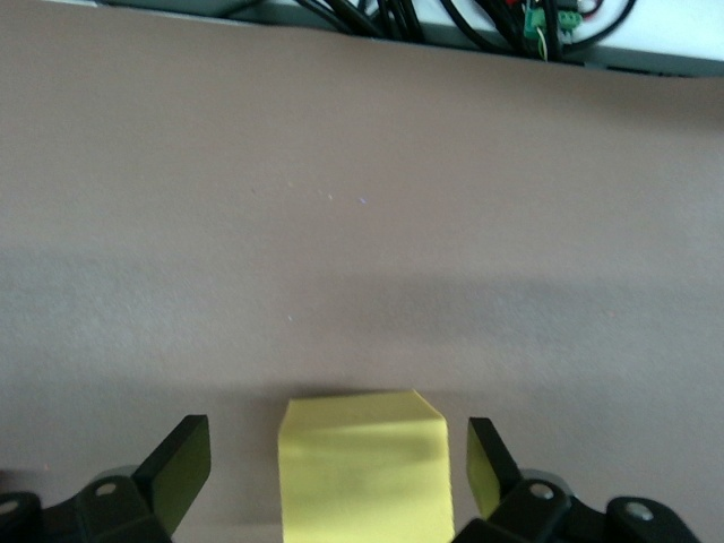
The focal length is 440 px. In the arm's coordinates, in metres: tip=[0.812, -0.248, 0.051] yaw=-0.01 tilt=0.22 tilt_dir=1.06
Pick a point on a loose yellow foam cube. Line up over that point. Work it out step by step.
Loose yellow foam cube: pixel (364, 467)
Where the gripper would land: (338, 442)
Offset right in the picture ≈ 0.009 m
Offset up in the picture ≈ -0.007 m
Picture right, in the arm's axes = (cos(yaw), sin(yaw)) = (cos(-0.01), sin(-0.01)) = (1.000, -0.010)
Picture up, in the arm's axes = (-sin(yaw), cos(yaw)) = (0.010, 1.000)
Move = offset right × picture right + offset up × picture up = 0.009 × (1.000, -0.010) + (-0.007) × (0.010, 1.000) = (0.009, -0.007) m
Target = tip + move = (0.812, -0.248) + (0.009, -0.007) = (0.821, -0.255) m
Distance to move = √(0.009² + (-0.007)²) = 0.011 m
Lined up to begin with (within 0.02 m)? 0.011 < 0.02, so yes
